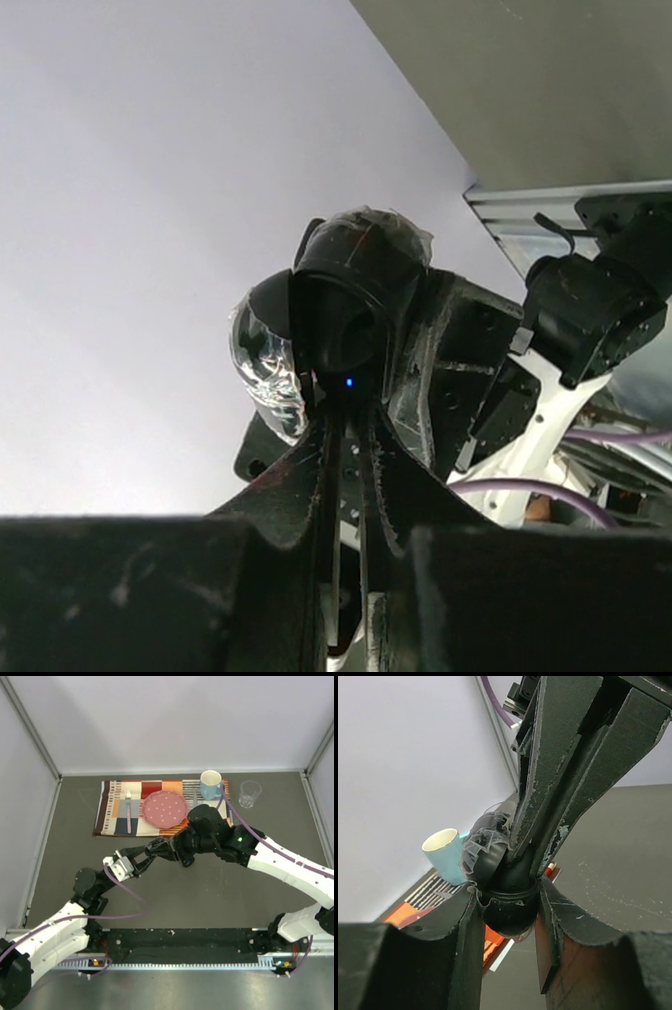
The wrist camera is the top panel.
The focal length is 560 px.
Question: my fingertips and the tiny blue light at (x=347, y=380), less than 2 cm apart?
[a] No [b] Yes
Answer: [b] Yes

